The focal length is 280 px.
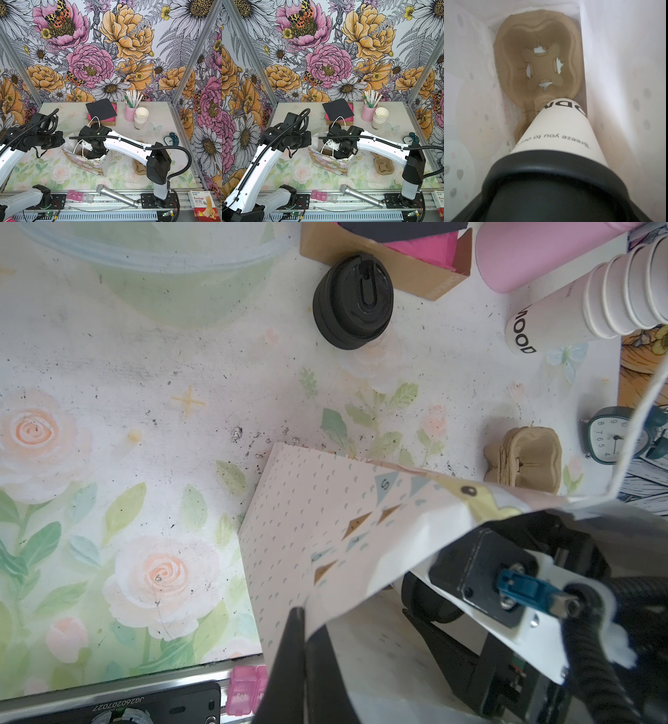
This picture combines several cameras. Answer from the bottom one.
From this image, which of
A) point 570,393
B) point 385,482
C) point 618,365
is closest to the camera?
point 385,482

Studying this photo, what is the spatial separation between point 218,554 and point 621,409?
2.254 ft

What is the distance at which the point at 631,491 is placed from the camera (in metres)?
0.643

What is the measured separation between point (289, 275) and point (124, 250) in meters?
0.170

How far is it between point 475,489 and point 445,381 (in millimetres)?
371

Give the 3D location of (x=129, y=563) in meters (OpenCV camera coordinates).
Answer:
(-0.208, 0.085, 0.268)

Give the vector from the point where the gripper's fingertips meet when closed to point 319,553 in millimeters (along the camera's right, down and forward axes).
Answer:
(2, -12, 39)

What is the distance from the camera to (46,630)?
0.792 ft

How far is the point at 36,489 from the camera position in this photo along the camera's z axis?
0.764ft

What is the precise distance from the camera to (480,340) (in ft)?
1.490

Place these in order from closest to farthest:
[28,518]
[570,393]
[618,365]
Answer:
[28,518]
[570,393]
[618,365]

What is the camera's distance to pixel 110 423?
25.5cm

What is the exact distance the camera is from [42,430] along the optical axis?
0.232m

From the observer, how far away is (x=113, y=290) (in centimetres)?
25.0

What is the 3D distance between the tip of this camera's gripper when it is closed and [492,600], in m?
0.094

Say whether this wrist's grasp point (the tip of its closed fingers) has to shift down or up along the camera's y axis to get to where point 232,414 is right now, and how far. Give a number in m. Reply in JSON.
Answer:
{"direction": "up", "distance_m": 0.109}

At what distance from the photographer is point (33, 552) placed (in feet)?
0.768

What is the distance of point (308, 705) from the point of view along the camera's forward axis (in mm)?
63

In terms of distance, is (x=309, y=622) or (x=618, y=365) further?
(x=618, y=365)

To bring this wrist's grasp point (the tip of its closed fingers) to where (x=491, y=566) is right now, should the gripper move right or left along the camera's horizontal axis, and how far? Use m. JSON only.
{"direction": "right", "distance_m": 0.082}

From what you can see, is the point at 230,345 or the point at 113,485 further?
the point at 230,345

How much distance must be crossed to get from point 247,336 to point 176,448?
0.462 ft

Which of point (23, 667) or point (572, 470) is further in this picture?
point (572, 470)

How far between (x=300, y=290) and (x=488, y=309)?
0.310 m

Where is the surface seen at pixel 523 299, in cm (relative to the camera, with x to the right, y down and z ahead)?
(31.0, -26.8, 48.9)

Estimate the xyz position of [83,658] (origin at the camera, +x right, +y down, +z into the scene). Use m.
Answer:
(-0.246, 0.170, 0.256)

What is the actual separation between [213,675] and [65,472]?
0.259m
